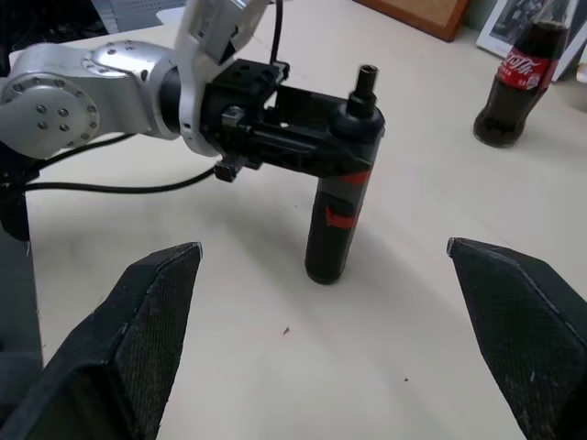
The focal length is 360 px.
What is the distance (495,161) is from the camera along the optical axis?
0.429m

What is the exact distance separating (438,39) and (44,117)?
67.6 centimetres

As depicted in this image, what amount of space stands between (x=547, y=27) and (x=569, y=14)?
0.021 m

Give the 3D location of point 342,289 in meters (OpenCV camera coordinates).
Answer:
(0.044, 0.058, 0.305)

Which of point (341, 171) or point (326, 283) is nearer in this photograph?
point (341, 171)

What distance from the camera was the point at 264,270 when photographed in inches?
12.46

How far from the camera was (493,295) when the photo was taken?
8.0 cm

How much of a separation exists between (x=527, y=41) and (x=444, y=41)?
12.78 inches

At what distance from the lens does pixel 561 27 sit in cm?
36.0

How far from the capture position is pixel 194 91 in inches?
8.23

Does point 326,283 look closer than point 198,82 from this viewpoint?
No

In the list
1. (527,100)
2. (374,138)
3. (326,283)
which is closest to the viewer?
(374,138)

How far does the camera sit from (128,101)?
238mm

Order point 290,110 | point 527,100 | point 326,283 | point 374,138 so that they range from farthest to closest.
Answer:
point 527,100 > point 326,283 > point 290,110 > point 374,138

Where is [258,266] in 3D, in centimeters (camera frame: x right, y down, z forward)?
(-2.8, 4.0, 31.9)

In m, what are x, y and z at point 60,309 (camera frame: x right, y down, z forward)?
(-0.187, 0.072, 0.291)

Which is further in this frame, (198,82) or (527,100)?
(527,100)

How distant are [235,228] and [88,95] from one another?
0.165 meters

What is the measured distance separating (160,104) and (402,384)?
253mm

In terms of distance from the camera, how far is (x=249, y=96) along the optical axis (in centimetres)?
20.9

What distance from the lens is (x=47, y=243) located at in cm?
33.3

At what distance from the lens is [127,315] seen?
62 mm

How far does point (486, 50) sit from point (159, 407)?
762 mm
